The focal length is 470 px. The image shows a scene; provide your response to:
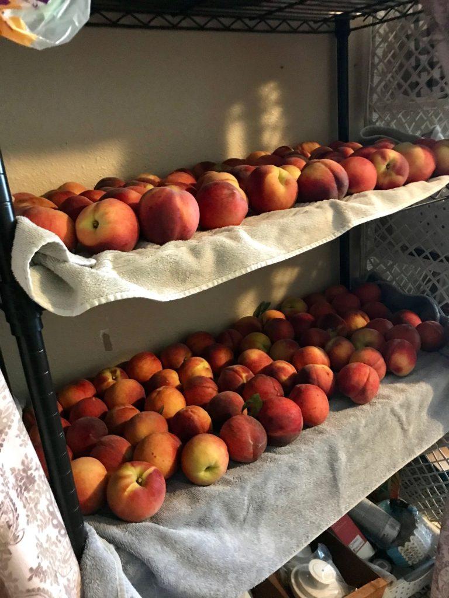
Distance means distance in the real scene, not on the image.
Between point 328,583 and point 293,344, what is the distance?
0.53 metres

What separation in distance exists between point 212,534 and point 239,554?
5 cm

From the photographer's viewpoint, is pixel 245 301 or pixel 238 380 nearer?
pixel 238 380

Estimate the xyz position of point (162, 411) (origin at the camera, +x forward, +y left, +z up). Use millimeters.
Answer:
(892, 118, -213)

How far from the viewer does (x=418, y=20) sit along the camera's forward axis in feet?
3.72

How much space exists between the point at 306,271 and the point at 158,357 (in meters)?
0.53

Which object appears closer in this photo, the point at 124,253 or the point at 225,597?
the point at 124,253

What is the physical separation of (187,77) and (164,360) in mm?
634

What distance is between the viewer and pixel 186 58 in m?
1.02

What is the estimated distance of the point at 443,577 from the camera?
1018 mm

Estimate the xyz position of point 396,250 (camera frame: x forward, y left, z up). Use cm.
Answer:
(138, -50, 14)

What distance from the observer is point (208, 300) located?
1.22m

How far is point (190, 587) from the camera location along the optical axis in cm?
69

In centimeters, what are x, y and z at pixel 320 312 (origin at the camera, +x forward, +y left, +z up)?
(126, -25, -4)

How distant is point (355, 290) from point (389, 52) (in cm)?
63

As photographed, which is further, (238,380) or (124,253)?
(238,380)

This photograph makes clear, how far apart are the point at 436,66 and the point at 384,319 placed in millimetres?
621

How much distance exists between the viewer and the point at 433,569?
1138 mm

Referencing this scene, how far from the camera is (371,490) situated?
0.91m

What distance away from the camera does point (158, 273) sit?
589mm

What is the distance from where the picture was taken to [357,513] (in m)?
1.25

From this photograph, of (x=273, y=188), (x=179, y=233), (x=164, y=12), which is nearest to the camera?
(x=179, y=233)

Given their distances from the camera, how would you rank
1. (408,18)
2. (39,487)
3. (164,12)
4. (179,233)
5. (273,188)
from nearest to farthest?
(39,487) → (179,233) → (273,188) → (164,12) → (408,18)
